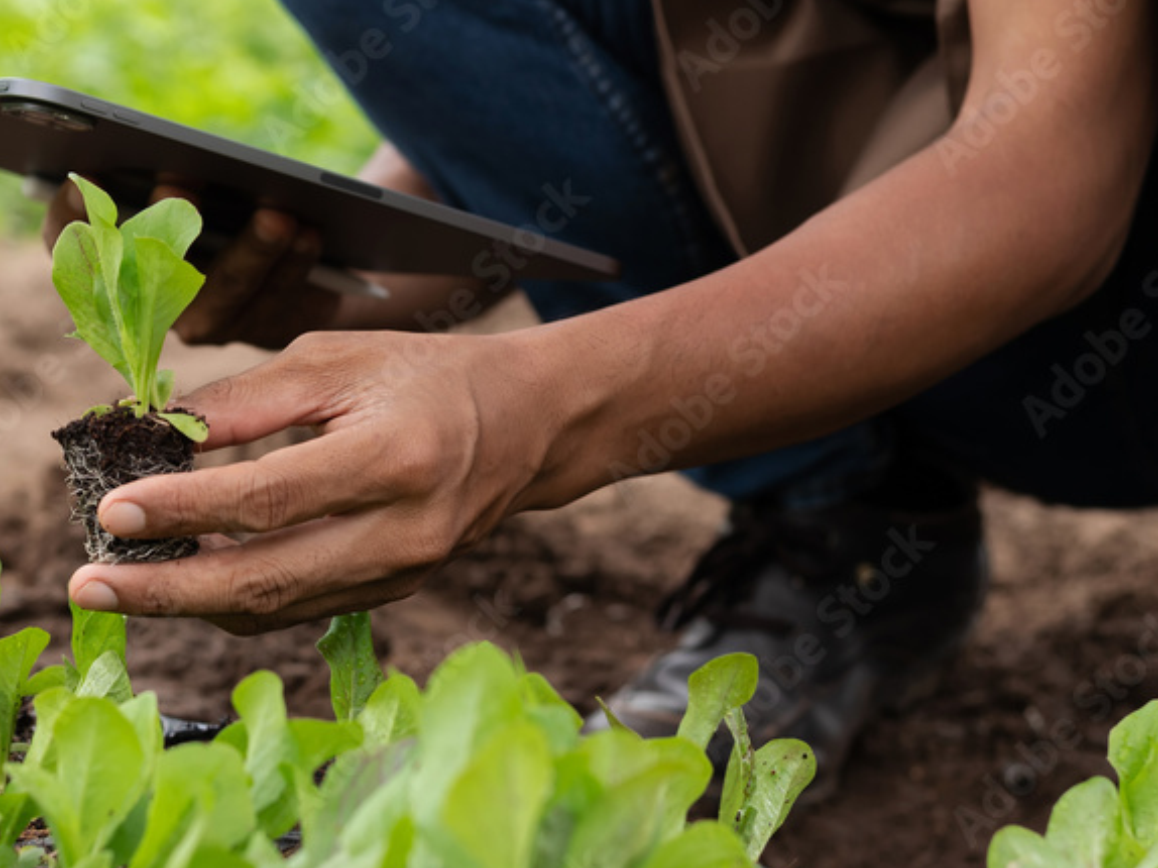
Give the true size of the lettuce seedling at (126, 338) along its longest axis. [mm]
About 83 mm, I think.
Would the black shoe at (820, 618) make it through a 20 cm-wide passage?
Yes
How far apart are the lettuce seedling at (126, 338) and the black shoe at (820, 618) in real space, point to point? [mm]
My estimate is 399 mm.
